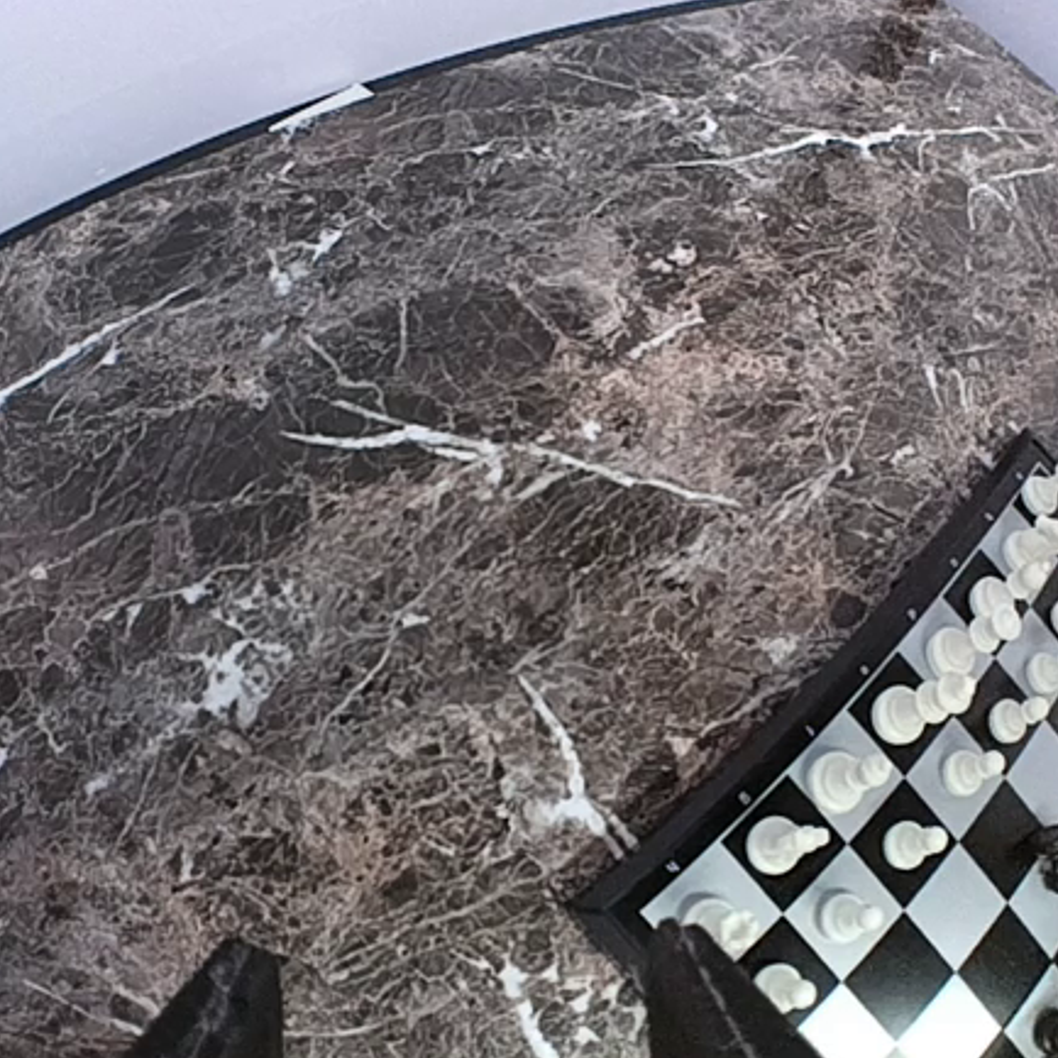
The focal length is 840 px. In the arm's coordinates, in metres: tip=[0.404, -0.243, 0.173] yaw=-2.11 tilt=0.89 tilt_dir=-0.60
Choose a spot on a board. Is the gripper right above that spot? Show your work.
Board: at (924, 1012)
Where the gripper would land: (429, 944)
Offset right in the image ≈ 0.158 m
Offset up in the image ≈ -0.040 m
Image right, in the arm's axes = (cos(yaw), sin(yaw)) = (cos(-2.11), sin(-2.11)) = (-0.513, -0.858)
Image up, in the arm's axes = (-sin(yaw), cos(yaw)) = (0.858, -0.513)
Move = offset right × image right + offset up × image up = 0.158 × (-0.513, -0.858) + (-0.040) × (0.858, -0.513) = (-0.115, -0.115) m
New position = tip + move = (0.404, -0.243) + (-0.115, -0.115) = (0.289, -0.358) m
Length of the move = √((-0.115)² + (-0.115)²) = 0.163 m
Lined up (within 0.02 m)? 0.163 ≥ 0.02, so no
